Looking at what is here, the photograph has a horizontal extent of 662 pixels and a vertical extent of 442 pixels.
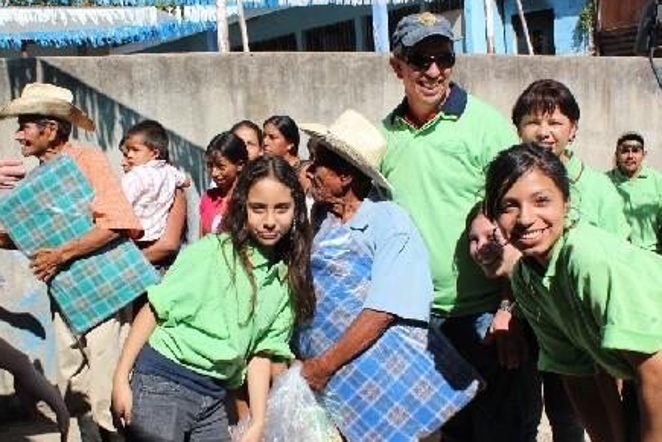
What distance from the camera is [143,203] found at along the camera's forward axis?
4.37 meters

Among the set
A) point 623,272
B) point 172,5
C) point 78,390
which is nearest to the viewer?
point 623,272

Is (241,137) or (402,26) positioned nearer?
(402,26)

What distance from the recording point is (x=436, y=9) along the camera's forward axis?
58.1 ft

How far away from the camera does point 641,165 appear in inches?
287

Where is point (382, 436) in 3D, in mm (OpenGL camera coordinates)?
(177, -739, -3132)

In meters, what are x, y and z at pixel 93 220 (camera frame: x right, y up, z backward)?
(-1.02, 0.00, -3.91)

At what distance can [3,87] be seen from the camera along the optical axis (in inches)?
206

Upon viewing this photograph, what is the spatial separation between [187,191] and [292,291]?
301 centimetres

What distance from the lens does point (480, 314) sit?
11.1ft

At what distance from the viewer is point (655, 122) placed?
355 inches

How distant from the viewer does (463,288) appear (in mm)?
3353

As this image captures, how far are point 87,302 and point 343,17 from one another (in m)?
16.5

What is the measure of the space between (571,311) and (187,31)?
12.5 meters

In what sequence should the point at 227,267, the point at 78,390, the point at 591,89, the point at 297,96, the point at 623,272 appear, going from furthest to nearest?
the point at 591,89
the point at 297,96
the point at 78,390
the point at 227,267
the point at 623,272

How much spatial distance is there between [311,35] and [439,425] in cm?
1806

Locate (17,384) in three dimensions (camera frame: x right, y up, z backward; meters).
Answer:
(-0.78, -0.40, -2.24)

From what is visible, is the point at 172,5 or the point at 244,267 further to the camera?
the point at 172,5

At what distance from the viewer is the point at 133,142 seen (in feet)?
14.8

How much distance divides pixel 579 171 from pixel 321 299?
1.14 meters

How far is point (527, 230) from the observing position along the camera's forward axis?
2.49 metres

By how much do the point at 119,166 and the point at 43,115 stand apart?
1.62m

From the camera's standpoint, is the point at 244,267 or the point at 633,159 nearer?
the point at 244,267
